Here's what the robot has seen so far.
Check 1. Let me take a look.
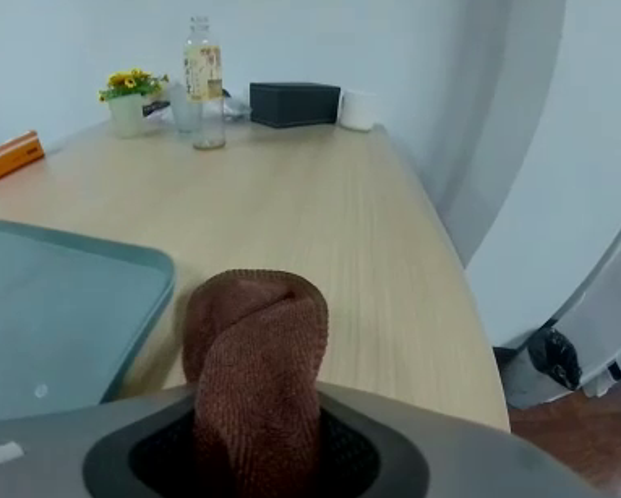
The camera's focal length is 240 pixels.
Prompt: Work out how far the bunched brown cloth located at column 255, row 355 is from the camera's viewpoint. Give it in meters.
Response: It's roughly 0.080 meters from the lens.

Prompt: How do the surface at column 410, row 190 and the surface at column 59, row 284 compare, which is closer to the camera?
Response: That's the surface at column 59, row 284.

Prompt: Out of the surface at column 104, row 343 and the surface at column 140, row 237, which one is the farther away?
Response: The surface at column 140, row 237, by depth.

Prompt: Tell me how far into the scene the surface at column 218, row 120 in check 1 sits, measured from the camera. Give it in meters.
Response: Close to 0.372 meters.

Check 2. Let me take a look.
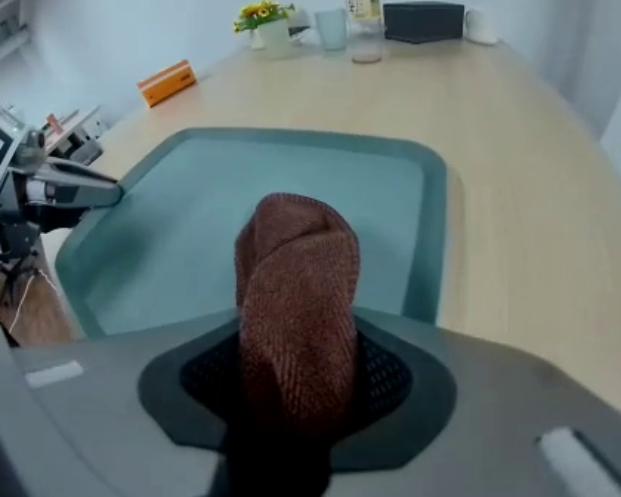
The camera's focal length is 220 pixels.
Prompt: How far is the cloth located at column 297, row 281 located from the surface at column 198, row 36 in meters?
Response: Straight line: 1.328 meters.

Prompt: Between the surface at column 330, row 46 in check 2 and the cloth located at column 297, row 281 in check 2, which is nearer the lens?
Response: That's the cloth located at column 297, row 281 in check 2.

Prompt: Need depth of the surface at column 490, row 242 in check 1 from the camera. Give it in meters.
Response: Close to 0.640 meters.

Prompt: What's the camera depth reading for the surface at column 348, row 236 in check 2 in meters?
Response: About 0.103 meters from the camera.

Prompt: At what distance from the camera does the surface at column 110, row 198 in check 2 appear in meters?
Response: I'd say 0.202 meters.

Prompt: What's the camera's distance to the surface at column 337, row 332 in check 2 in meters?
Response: The depth is 0.083 meters.

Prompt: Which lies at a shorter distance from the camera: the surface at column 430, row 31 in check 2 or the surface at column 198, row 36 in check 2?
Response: The surface at column 430, row 31 in check 2, by the look of it.

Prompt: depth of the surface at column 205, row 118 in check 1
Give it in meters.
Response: Roughly 0.359 meters.

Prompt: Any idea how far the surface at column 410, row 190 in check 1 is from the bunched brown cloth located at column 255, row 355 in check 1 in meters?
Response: It comes to 0.333 meters.

